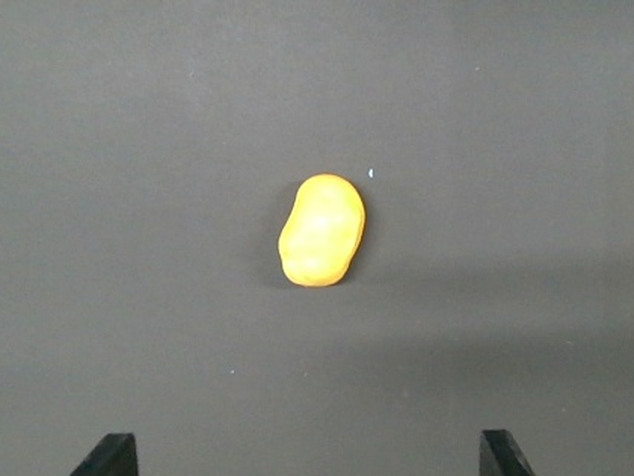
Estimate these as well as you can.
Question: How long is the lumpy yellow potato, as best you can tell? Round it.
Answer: It measures roughly 9 cm.

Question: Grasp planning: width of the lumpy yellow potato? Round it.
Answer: Maybe 6 cm.

